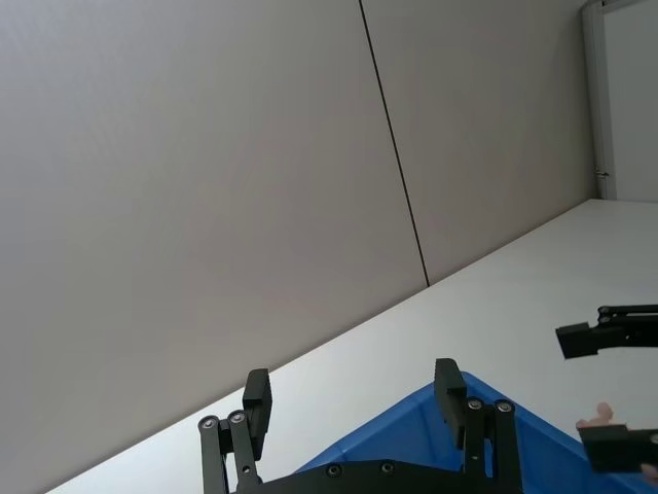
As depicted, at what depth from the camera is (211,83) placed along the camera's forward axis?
47.5cm

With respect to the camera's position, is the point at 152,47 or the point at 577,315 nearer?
the point at 152,47

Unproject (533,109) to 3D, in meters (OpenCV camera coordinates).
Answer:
(0.354, -0.230, 0.705)

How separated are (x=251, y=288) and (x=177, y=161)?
0.184 metres

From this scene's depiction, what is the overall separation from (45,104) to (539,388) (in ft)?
1.880

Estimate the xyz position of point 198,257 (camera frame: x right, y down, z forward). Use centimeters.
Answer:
(-16.2, 2.1, 49.8)

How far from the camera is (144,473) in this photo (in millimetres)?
435

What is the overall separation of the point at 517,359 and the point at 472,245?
0.931ft

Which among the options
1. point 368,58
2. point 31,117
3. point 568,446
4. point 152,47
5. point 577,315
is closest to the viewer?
point 568,446

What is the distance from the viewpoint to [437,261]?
2.193ft

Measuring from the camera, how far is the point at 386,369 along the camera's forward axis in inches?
19.35

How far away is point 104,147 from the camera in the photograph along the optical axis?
0.437 meters

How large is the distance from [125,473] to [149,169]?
339 mm

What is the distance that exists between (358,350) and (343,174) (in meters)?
0.242

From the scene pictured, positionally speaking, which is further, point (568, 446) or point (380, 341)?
point (380, 341)

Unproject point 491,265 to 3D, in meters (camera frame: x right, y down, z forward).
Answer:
(0.265, 0.039, 0.664)

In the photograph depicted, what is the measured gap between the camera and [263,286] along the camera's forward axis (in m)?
0.541

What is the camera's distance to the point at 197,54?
464mm

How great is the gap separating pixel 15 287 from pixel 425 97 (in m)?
0.571

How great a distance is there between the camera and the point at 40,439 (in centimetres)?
44.8

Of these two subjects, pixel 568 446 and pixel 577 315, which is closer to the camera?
pixel 568 446

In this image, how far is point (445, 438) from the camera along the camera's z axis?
0.348m

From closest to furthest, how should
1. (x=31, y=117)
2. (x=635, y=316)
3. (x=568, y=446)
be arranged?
(x=635, y=316) < (x=568, y=446) < (x=31, y=117)
